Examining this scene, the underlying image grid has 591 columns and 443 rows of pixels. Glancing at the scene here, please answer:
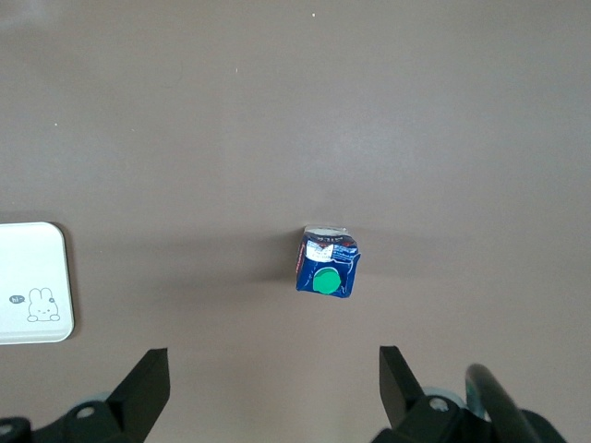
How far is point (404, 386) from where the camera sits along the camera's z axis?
0.117 meters

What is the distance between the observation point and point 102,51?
23.44 inches

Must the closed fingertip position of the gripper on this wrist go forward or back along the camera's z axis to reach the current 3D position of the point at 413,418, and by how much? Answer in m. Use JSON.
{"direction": "back", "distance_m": 0.066}

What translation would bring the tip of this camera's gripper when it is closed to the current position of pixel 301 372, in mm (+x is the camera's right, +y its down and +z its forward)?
(18, 217, 496)

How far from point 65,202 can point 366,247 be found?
53.7cm

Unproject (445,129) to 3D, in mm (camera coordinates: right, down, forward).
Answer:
(251, -159, 605)

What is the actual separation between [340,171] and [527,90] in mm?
342

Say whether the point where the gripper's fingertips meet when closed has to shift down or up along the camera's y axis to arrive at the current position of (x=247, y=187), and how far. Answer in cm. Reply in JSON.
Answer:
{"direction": "up", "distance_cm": 12.1}

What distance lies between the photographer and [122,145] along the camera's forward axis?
2.013ft

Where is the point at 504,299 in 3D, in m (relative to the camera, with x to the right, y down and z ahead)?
(0.373, 0.138, 0.639)

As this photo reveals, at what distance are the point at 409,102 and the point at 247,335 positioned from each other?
1.636ft

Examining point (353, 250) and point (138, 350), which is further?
point (138, 350)

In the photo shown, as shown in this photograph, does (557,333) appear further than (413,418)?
Yes

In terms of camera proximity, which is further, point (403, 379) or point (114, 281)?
point (114, 281)

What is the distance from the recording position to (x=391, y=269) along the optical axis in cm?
63.5

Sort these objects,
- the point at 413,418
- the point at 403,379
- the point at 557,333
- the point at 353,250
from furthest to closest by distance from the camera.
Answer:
the point at 557,333 → the point at 353,250 → the point at 403,379 → the point at 413,418

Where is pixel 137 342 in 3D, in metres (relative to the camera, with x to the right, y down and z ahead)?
(-0.296, 0.222, 0.655)

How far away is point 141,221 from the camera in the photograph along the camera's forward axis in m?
0.629

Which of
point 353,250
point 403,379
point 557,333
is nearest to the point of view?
point 403,379

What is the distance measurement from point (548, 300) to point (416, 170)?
1.111ft

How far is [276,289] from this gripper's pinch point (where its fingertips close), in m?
0.482

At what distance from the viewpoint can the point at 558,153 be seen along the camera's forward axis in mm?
608

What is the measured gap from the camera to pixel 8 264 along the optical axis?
2.076 ft

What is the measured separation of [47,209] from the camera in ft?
2.057

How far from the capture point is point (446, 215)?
623 mm

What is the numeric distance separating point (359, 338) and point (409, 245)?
19.1 cm

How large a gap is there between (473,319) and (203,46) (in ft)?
2.201
